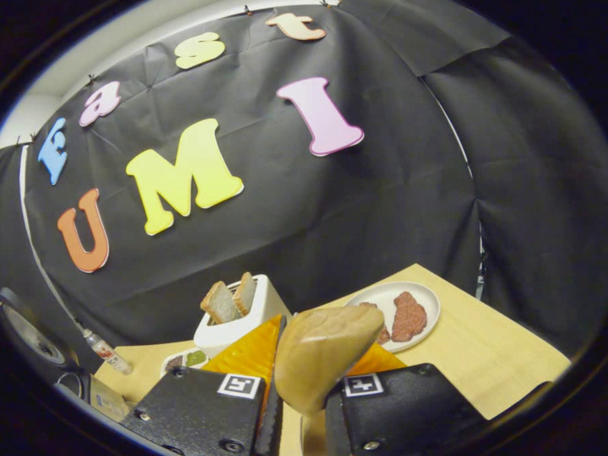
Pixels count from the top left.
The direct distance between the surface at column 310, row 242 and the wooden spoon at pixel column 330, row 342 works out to 21.8 inches.
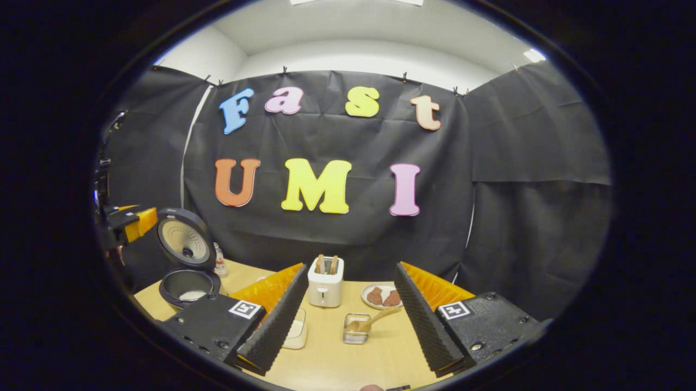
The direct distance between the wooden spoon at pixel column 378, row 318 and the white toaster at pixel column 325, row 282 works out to 9.6 inches.
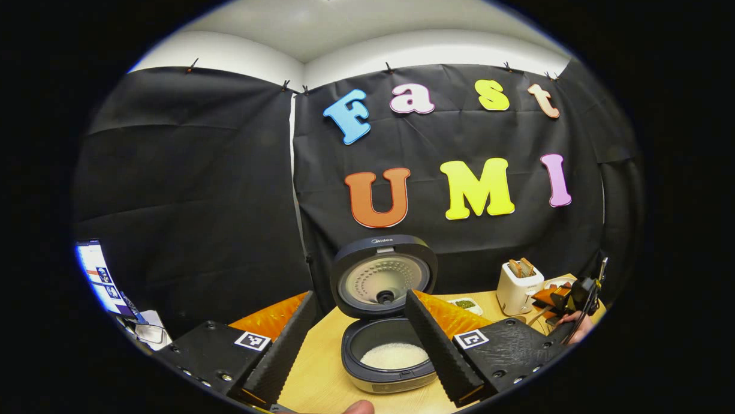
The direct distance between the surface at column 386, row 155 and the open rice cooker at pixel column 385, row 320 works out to 29.8 inches.
